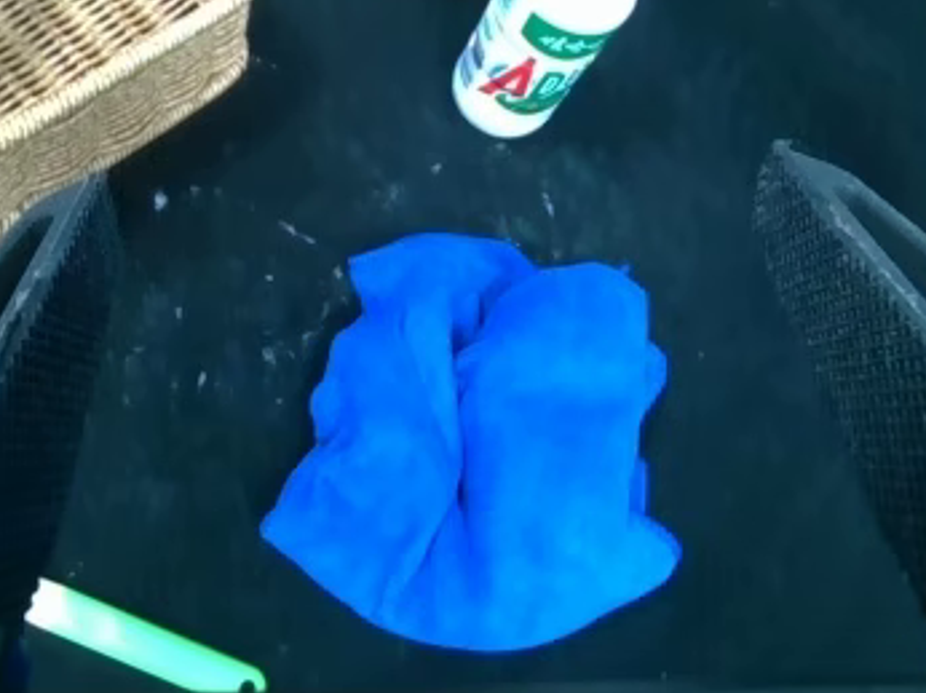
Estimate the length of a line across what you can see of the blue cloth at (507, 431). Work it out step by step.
True size ≈ 14.5 cm
Edges: (436, 644), (562, 268)
Size in the image = √((562 - 436)² + (644 - 268)²) = 397 px
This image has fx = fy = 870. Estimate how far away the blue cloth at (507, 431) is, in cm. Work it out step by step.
Depth = focal length · true size / size in the image = 870 · 14.5 / 397 = 31.8 cm
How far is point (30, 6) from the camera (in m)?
0.385
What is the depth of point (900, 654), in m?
0.353
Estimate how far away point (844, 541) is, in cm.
36.7
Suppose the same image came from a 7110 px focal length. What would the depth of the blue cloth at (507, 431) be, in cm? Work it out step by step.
Depth = focal length · true size / size in the image = 7110 · 14.5 / 397 = 259.7 cm
